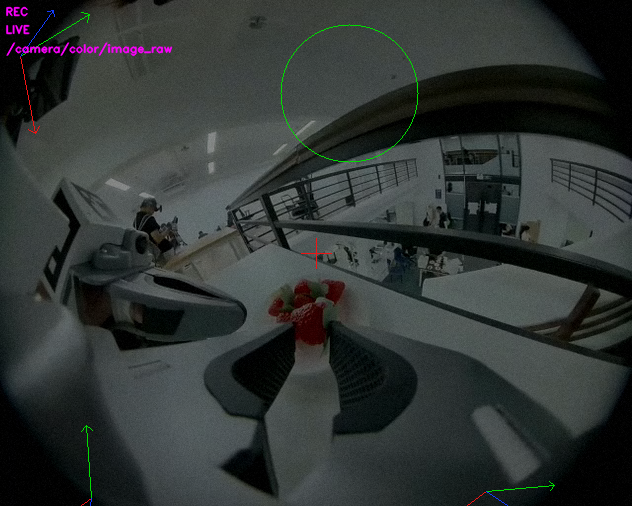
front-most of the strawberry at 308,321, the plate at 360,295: the strawberry
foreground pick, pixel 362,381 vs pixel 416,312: pixel 362,381
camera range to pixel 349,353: 0.08 m
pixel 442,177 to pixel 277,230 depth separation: 4.00 m
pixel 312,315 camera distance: 0.10 m
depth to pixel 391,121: 0.16 m
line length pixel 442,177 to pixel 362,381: 7.86 m
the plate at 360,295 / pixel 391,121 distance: 0.24 m
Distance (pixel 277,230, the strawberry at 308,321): 0.75 m
